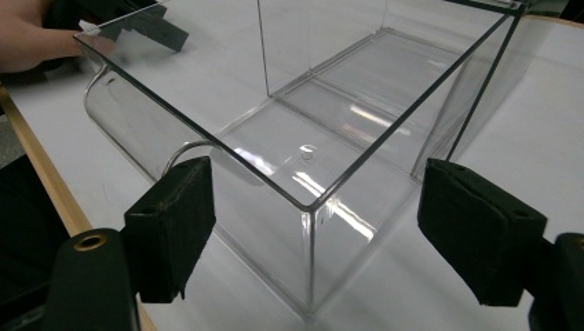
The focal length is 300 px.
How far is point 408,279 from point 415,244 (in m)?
0.02

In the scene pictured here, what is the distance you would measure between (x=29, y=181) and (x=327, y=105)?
28.3cm

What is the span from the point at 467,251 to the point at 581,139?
228 millimetres

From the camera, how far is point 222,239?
0.17m

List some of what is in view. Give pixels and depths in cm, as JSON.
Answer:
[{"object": "box", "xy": [329, 116], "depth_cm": 24.5}]

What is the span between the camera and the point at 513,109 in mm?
248

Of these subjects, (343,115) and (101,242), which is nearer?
(101,242)

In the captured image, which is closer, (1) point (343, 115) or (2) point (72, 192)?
(2) point (72, 192)

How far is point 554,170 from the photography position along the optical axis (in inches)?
8.01

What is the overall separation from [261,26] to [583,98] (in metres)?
0.28

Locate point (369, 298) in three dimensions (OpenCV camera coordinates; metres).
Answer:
(0.039, 0.067, 0.150)

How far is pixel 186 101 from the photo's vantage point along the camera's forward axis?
0.26m

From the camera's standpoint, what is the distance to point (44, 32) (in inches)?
10.24

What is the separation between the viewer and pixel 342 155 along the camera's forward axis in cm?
21.7

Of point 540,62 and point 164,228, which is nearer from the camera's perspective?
point 164,228

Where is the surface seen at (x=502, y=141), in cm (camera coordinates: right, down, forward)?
(15.8, -1.8, 22.3)

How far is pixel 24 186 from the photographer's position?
0.27 metres

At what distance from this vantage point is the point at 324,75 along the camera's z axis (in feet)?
0.85
